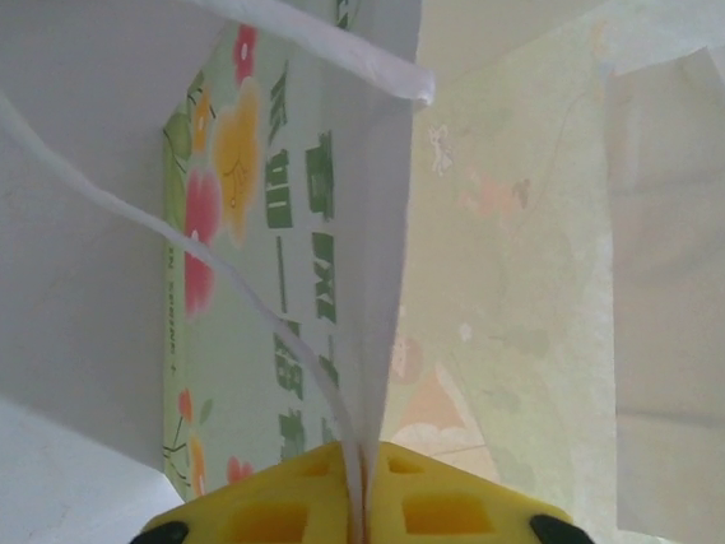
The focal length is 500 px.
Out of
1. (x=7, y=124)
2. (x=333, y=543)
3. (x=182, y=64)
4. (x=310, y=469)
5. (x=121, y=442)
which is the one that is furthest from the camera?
(x=182, y=64)

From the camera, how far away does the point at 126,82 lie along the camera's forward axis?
0.29 metres

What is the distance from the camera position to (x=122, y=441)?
0.28m

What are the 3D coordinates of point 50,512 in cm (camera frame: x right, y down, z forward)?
(-16.7, 12.9, 25.8)

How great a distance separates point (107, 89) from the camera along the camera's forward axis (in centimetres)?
28.1

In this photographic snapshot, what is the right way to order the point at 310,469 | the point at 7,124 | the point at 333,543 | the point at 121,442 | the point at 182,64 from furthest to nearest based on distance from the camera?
1. the point at 182,64
2. the point at 121,442
3. the point at 7,124
4. the point at 310,469
5. the point at 333,543

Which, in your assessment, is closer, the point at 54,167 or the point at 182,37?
the point at 54,167

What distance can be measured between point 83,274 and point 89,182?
5.1cm

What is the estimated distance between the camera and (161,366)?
291 mm

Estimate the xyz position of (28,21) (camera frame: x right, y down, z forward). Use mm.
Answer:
(-177, -133, 260)

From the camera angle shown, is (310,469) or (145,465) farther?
(145,465)

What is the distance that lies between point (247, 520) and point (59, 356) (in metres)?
0.25

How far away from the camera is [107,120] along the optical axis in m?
0.28

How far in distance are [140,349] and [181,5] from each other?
0.21 metres

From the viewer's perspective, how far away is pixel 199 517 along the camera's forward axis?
0.06m

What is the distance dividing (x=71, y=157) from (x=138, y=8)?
0.10 meters

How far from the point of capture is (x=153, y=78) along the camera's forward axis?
0.29 m

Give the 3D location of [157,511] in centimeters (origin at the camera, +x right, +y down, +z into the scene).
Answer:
(-12.1, 14.1, 28.8)

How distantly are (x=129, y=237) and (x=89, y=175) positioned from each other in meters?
0.04

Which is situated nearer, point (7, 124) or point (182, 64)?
point (7, 124)

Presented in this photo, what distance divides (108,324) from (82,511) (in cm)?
10.3

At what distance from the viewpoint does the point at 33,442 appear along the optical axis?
25.6cm

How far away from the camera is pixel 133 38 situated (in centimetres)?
28.9
